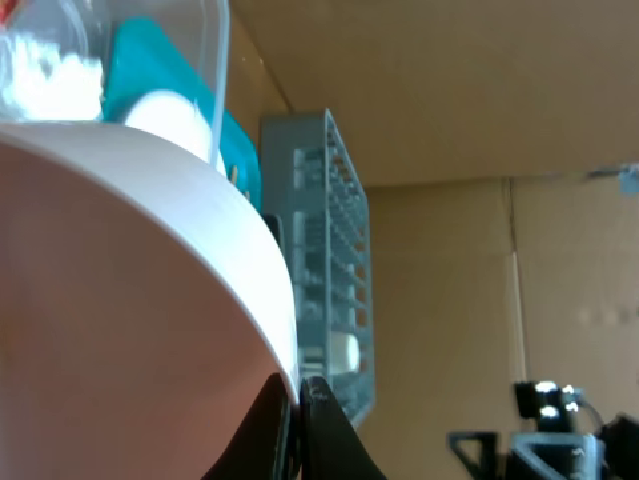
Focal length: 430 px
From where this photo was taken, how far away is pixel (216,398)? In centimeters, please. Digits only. 13
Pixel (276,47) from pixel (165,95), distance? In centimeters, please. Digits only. 35
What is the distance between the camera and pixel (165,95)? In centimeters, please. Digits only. 36
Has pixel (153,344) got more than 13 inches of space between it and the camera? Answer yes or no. no
